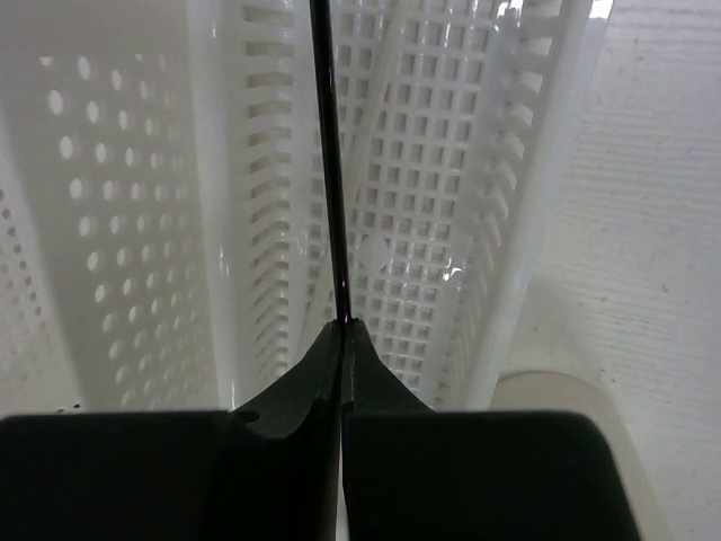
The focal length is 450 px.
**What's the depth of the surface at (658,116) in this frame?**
approximately 14 centimeters

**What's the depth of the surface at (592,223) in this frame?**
approximately 16 centimeters

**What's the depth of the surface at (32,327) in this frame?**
approximately 23 centimeters

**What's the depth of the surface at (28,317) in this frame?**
approximately 22 centimeters

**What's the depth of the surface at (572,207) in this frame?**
approximately 16 centimeters

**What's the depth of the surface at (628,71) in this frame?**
approximately 14 centimeters

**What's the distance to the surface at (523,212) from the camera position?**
approximately 13 centimeters

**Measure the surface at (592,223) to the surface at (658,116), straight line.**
approximately 4 centimeters

